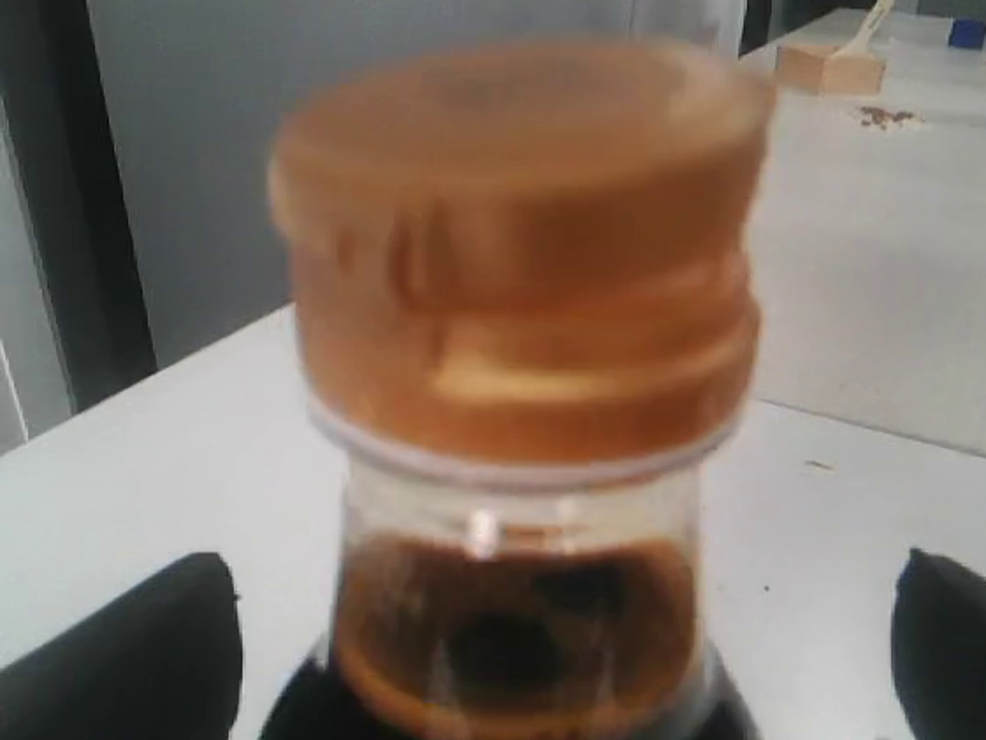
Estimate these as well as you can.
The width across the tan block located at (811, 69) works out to 0.07 metres.
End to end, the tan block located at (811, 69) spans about 0.16 metres.
